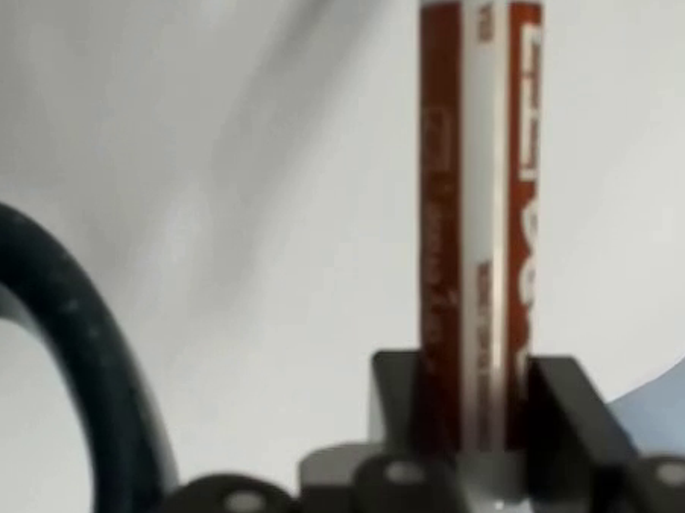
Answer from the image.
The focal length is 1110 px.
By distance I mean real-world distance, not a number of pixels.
Distance between pixel (237,163) and pixel (307,402) please
Roughly is fine.
Answer:
11 centimeters.
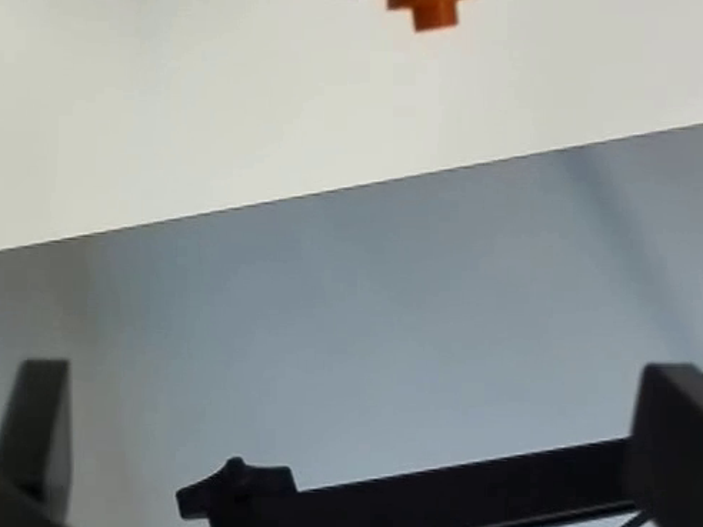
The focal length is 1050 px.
Distance between pixel (27,314) and pixel (42,434) please
Roughly is fine.
Answer:
104 centimeters.
